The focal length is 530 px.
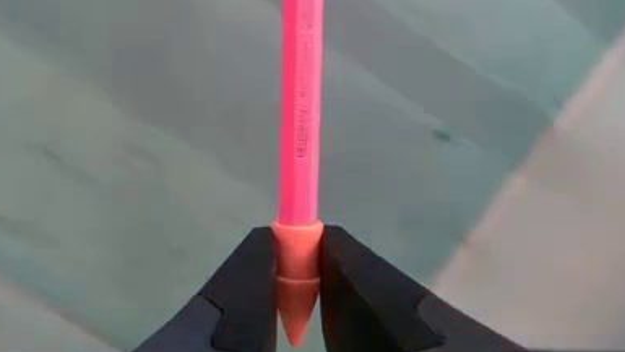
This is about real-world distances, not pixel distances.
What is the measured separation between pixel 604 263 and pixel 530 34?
76 millimetres

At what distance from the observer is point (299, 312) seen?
0.336ft

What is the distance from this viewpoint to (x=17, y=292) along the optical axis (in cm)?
13.9

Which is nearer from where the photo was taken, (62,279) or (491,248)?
(62,279)

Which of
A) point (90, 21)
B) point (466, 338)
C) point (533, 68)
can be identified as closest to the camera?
point (466, 338)

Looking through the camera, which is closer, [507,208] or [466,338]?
[466,338]

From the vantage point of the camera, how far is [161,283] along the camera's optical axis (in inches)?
5.77

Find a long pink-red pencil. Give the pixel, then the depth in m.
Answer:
(301, 46), 0.094 m

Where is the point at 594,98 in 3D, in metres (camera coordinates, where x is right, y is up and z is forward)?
(0.082, 0.023, 0.162)

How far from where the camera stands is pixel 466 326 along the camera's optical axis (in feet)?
0.226

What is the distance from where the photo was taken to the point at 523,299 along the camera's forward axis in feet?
0.562

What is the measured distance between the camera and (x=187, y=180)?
0.142 m

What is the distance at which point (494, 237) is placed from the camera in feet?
0.541

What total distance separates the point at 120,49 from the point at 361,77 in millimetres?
65

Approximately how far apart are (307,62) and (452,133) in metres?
0.073

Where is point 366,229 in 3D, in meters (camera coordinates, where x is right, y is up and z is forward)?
(0.015, -0.015, 0.156)

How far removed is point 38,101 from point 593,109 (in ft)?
0.514

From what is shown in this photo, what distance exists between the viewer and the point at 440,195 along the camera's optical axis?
158 millimetres
